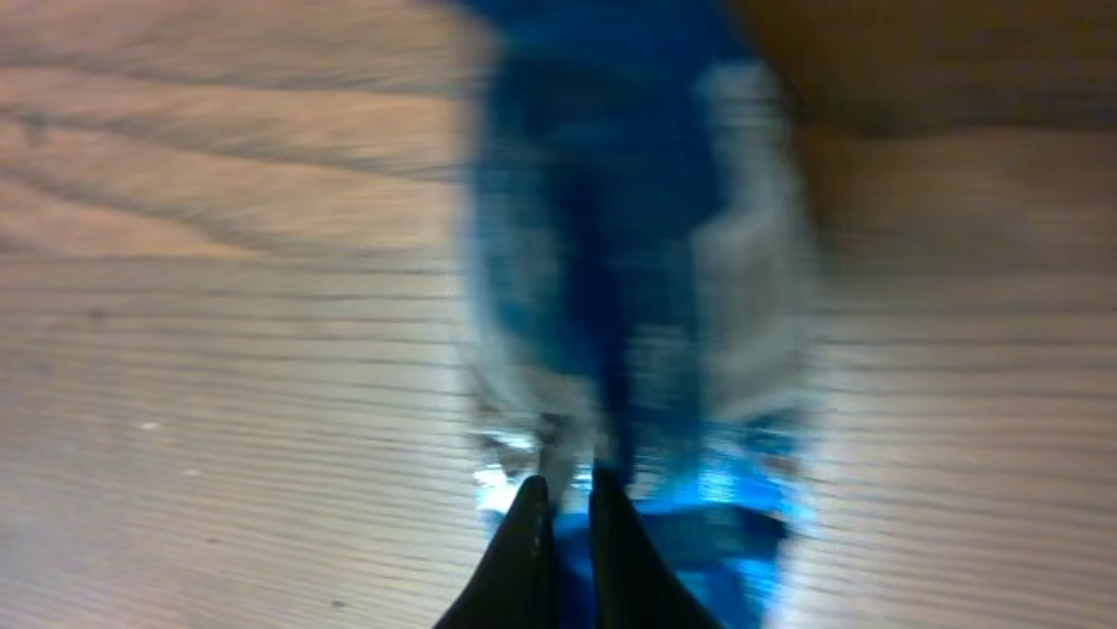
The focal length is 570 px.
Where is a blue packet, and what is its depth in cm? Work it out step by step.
Position in the image: (634, 343)
Edges: (470, 318), (802, 309)
Apparent span = sqrt((802 - 470)^2 + (318 - 309)^2) = 332 px
Real span: about 6.1 cm
Distance from the camera = focal length * real span / apparent span = 570 * 6.1 / 332 = 10.5 cm
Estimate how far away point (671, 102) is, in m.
0.087
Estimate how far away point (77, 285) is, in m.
0.147
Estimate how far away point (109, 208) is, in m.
0.133
